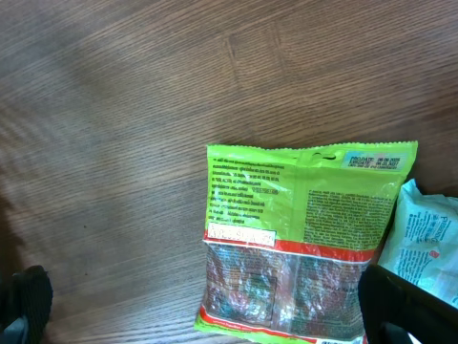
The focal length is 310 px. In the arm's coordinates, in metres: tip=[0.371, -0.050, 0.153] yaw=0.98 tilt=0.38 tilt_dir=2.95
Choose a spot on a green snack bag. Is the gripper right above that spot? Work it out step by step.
Green snack bag: pixel (302, 201)
Going straight down, the gripper lands at: (234, 200)
Offset right in the picture ≈ 0.049 m
Offset up in the picture ≈ 0.001 m
Picture right, in the arm's axes = (cos(yaw), sin(yaw)) = (cos(0.98), sin(0.98)) = (0.557, 0.830)
Picture up, in the arm's axes = (-sin(yaw), cos(yaw)) = (-0.830, 0.557)
Move = offset right × picture right + offset up × picture up = 0.049 × (0.557, 0.830) + 0.001 × (-0.830, 0.557) = (0.026, 0.041) m
Target = tip + move = (0.371, -0.050) + (0.026, 0.041) = (0.397, -0.009) m
Length of the move = √(0.026² + 0.041²) = 0.049 m
Lined up (within 0.02 m)? 0.049 ≥ 0.02, so no
